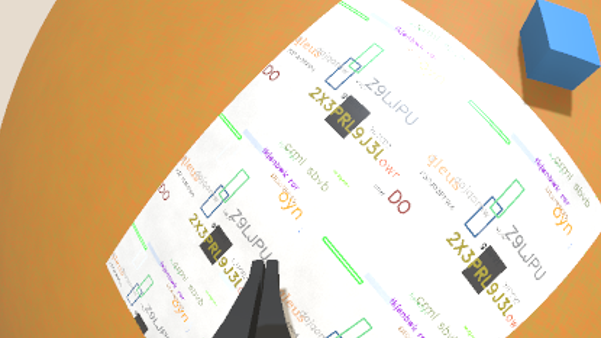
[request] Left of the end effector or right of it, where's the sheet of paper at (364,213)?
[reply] right
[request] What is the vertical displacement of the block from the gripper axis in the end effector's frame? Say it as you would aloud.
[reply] up by eleven centimetres
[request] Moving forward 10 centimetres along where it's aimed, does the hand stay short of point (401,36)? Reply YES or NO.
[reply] NO
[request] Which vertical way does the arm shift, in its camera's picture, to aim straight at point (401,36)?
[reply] up
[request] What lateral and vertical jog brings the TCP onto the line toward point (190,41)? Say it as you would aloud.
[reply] left by seven centimetres, then up by thirteen centimetres
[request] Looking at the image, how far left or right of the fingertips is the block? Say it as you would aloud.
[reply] right by fourteen centimetres
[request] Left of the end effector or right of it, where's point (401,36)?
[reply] right
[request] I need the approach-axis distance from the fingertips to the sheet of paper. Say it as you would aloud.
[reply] three centimetres
